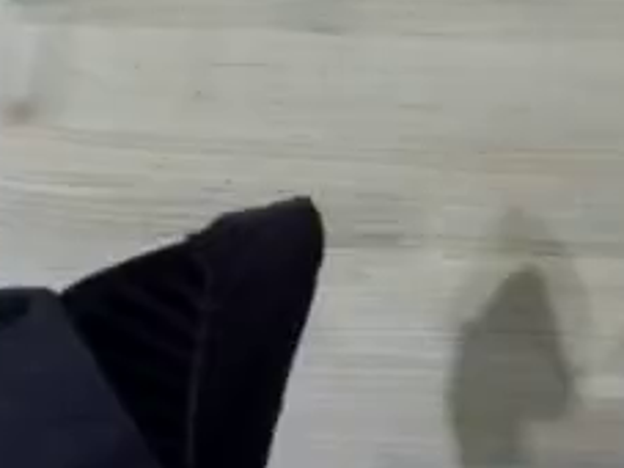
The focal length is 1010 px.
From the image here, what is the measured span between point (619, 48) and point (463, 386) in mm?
152

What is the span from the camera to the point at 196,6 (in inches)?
17.70

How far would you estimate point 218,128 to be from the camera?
1.440 ft

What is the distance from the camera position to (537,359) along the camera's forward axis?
392 millimetres

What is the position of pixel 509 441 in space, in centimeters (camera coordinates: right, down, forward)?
(7.6, 8.1, 39.1)

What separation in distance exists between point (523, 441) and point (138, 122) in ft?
0.681

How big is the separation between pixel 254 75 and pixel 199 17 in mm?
37

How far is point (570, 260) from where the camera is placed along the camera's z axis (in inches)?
15.49

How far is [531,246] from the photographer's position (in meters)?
0.398

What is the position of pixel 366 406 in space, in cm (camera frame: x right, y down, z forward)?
(2.3, 6.7, 40.7)

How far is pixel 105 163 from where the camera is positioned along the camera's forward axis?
0.449m

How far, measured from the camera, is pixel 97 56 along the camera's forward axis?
45.7 centimetres

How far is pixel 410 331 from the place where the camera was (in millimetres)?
407

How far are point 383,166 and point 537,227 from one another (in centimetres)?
6.9

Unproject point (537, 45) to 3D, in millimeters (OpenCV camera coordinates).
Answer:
(93, -78, 409)

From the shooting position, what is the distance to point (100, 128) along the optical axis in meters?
0.452

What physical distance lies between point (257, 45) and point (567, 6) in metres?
0.133

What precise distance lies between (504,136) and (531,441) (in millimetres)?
122
